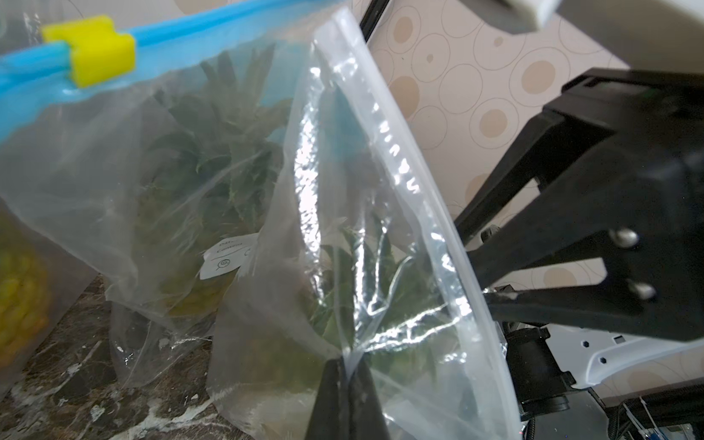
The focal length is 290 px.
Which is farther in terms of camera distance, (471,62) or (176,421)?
(471,62)

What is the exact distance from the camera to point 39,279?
196 millimetres

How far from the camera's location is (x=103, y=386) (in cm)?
24.0

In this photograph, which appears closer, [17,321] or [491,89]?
[17,321]

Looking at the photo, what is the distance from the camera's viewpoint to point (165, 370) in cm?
26.7

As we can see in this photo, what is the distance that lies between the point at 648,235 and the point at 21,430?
1.227 ft

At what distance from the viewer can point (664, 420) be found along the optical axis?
54.6cm

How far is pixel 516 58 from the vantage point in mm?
600

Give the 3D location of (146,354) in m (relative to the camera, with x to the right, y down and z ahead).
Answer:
(-0.193, 0.118, 0.264)

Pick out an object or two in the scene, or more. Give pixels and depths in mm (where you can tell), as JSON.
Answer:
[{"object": "zip-top bag", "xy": [382, 268]}, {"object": "yellow slider", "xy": [92, 48], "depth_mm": 60}]

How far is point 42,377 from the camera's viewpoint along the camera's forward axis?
22.4 centimetres

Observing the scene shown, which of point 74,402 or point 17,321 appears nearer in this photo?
point 17,321

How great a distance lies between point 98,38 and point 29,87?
0.054ft

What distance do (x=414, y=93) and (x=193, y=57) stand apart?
766 millimetres

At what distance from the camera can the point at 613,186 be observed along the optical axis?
0.080 m

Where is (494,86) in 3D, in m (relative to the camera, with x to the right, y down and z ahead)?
(0.315, -0.279, 0.636)

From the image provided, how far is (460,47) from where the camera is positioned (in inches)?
26.20

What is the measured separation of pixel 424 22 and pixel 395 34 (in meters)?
0.088
